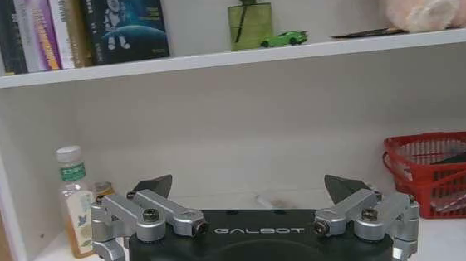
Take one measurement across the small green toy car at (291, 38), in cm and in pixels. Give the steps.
True span ≈ 7.1 cm
Endpoints: (264, 40), (307, 37)
Apparent span = sqrt((307 - 264)^2 + (40 - 37)^2) = 43 px
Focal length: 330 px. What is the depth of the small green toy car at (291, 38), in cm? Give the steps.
Distance = focal length * true span / apparent span = 330 * 7.1 / 43 = 54.5 cm
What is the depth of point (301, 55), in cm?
46.8
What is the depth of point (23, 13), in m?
0.572
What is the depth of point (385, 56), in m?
0.689
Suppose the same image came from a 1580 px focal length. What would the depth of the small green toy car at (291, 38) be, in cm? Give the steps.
Distance = focal length * true span / apparent span = 1580 * 7.1 / 43 = 260.9 cm
